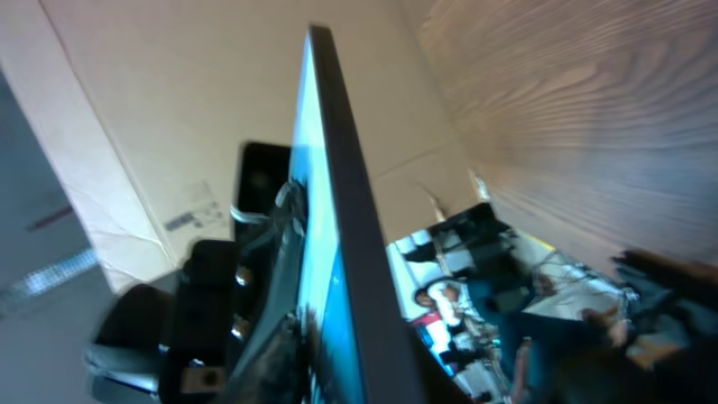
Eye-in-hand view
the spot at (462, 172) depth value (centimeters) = 82
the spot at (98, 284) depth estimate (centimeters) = 228
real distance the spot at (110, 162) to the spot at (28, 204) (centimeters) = 216
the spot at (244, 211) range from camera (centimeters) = 19
